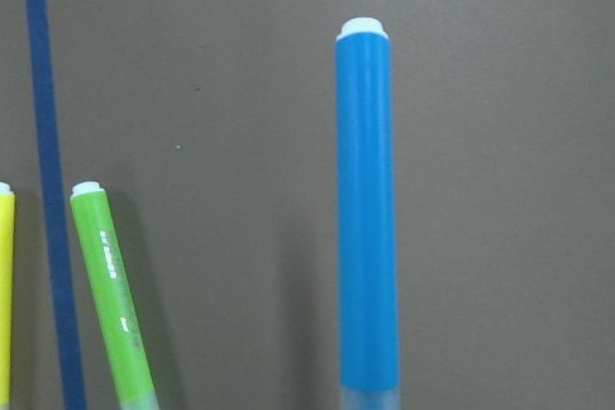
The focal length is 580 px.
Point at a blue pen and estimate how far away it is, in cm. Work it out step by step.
Location: (367, 277)
Opposite edges: (339, 230), (394, 230)
Span in pixels = 394 − 339 = 55 px
Actual span ≈ 1.3 cm
Depth = focal length × actual span / span in pixels = 580 × 1.3 / 55 = 13.7 cm
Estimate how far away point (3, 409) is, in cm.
25.5
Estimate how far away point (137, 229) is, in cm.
27.1
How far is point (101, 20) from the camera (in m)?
0.287
